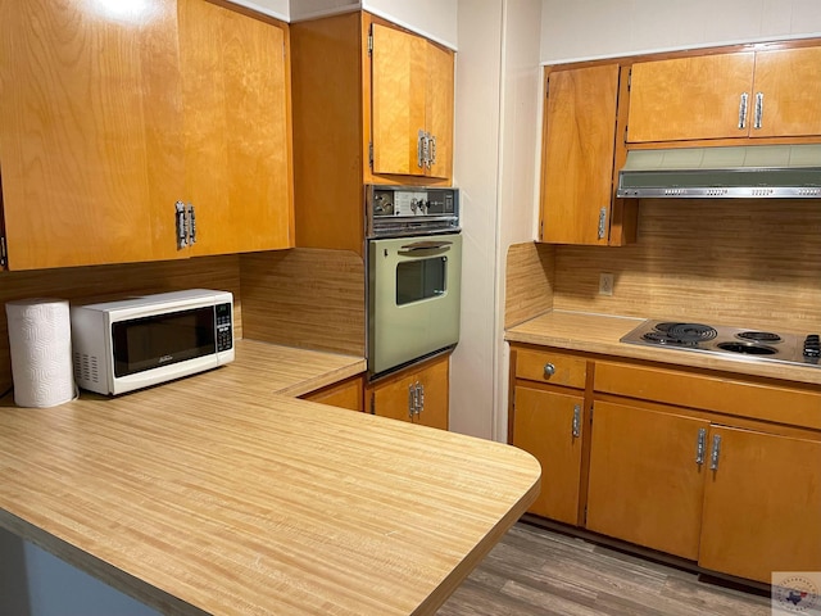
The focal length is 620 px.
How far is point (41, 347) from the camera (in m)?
1.711
